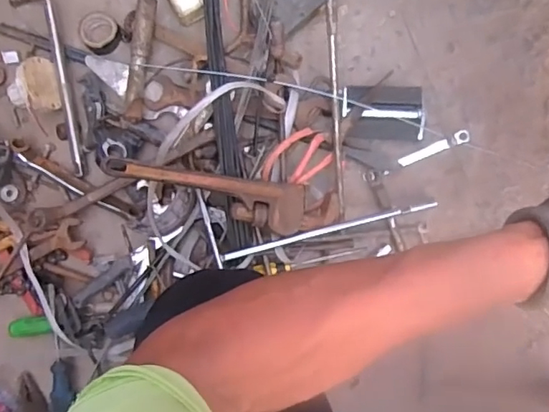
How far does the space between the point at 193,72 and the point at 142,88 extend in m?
0.074

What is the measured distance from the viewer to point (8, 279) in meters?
0.666

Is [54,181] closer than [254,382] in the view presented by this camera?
No

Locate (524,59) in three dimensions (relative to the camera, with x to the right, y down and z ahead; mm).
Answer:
(325, -192, 720)

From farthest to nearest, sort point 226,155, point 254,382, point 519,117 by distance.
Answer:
point 519,117, point 226,155, point 254,382

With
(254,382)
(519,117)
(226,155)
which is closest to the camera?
(254,382)

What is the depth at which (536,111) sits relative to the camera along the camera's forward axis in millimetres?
718

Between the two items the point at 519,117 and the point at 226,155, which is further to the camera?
the point at 519,117

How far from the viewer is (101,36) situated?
69.6 centimetres

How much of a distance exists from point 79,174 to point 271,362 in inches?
17.37

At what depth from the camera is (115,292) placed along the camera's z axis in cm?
69.2

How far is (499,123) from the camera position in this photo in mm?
719

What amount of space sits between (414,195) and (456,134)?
0.093 meters

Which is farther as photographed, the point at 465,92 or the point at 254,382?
the point at 465,92

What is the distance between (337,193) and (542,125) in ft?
0.935

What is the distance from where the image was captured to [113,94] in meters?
0.681

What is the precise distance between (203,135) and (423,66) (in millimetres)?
306

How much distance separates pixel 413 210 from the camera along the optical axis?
69.7 cm

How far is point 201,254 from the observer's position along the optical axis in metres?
0.687

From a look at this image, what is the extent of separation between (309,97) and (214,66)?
0.126 metres

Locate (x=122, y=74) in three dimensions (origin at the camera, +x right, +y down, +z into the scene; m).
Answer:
(-0.197, -0.171, 0.677)

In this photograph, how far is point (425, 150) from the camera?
2.314 feet

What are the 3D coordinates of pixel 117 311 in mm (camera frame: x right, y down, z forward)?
(-193, 130, 647)
